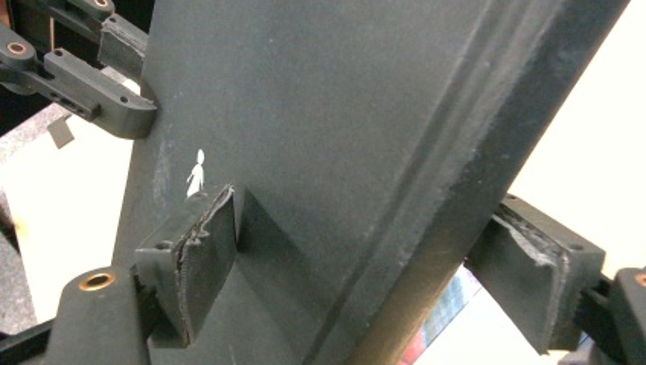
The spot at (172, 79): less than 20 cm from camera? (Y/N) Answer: Y
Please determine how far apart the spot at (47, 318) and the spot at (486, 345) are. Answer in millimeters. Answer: 318 mm
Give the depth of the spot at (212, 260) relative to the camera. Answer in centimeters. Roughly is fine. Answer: 8 cm
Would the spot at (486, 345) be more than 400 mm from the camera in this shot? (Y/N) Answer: N
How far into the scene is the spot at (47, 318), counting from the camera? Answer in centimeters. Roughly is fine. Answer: 26 cm
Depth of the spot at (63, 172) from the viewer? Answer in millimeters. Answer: 333 mm
